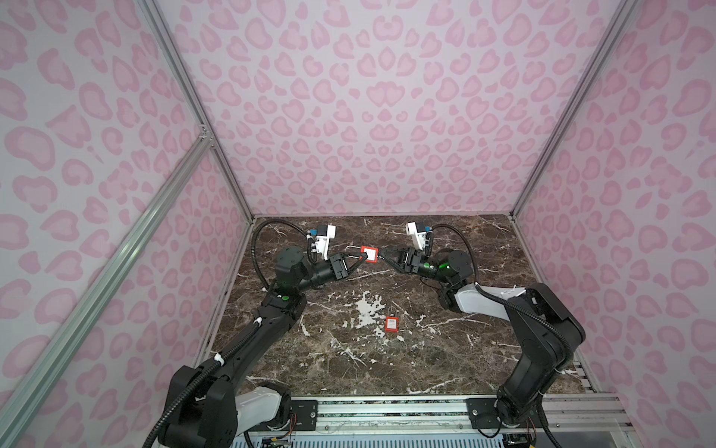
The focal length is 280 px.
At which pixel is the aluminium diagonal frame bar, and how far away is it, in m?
(90, 295), 0.546 m
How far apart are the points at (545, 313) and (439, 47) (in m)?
0.751
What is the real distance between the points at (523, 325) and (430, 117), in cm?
72.4
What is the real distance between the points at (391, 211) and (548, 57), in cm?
73.8
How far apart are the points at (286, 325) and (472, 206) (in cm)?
97.7
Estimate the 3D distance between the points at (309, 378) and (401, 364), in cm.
27.5
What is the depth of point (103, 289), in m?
0.554
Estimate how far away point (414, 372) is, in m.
0.821
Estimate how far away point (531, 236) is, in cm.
116.6
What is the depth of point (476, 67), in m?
0.833
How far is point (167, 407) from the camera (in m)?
0.411
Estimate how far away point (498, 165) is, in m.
1.084
